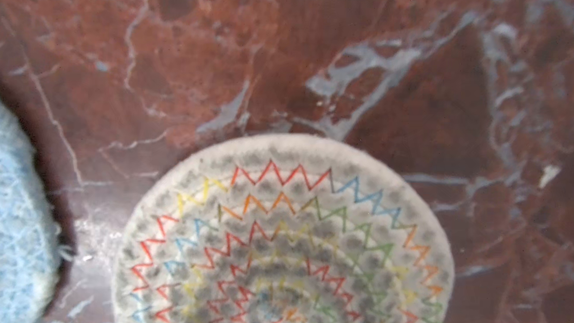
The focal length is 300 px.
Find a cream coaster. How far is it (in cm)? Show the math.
Position in the image: (282, 251)
Opposite edges: (112, 284), (452, 284)
Span in pixels = 452 - 112 = 340 px
True span ≈ 10.2 cm
Distance = focal length · true span / span in pixels = 300 · 10.2 / 340 = 9.0 cm
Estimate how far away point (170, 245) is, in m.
0.087
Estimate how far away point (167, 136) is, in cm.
8.7
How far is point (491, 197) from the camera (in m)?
0.088
